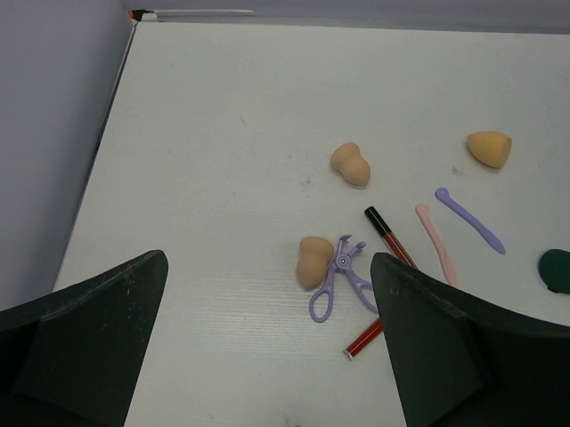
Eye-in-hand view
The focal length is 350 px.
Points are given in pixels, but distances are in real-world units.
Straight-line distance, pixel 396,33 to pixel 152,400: 60.4 centimetres.
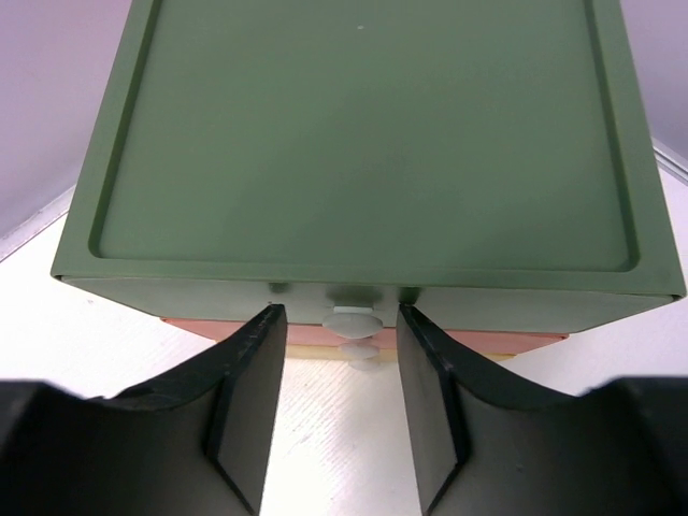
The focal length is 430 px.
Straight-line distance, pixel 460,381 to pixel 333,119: 9.6 centimetres.
